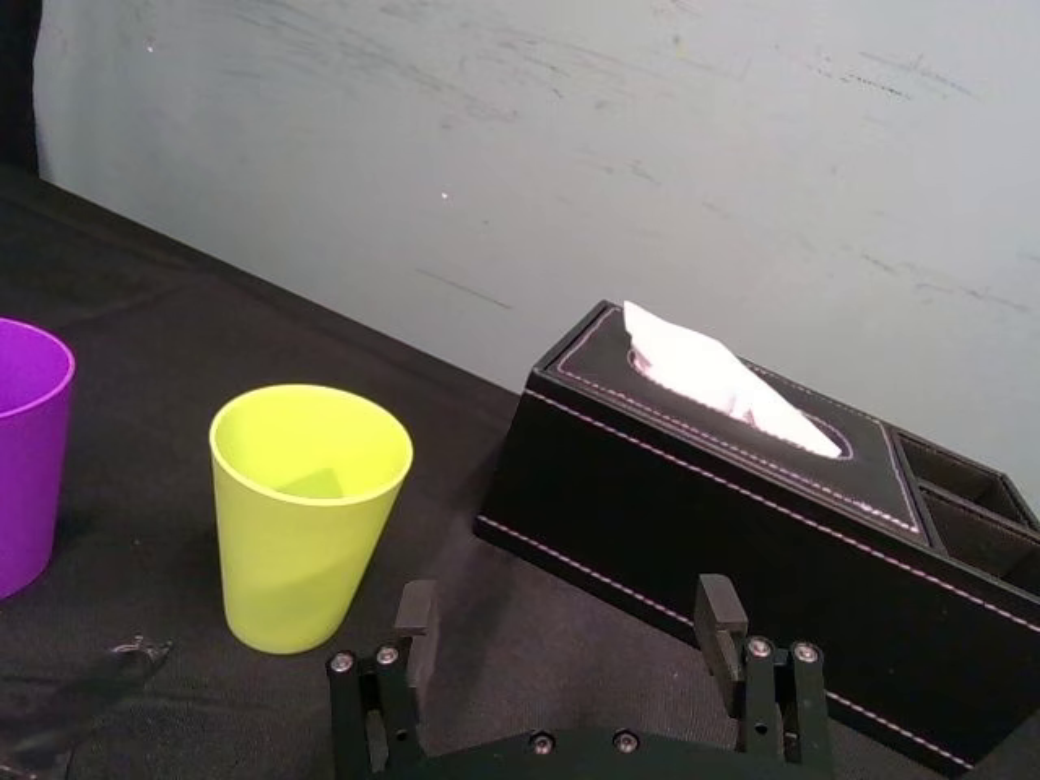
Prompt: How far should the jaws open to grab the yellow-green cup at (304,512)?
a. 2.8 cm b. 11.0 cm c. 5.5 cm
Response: c

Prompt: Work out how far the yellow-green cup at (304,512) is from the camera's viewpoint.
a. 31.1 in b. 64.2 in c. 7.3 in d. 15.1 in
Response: c

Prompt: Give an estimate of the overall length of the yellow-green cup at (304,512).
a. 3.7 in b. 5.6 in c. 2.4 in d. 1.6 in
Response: a

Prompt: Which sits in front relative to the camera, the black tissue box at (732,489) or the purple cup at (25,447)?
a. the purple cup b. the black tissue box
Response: a

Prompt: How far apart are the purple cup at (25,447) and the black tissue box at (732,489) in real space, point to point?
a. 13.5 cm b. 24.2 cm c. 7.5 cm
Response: b

